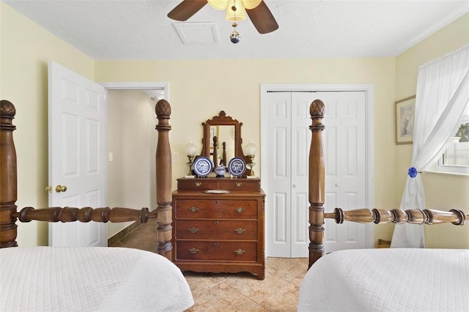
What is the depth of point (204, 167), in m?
2.582
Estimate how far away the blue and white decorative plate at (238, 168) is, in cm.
258.0
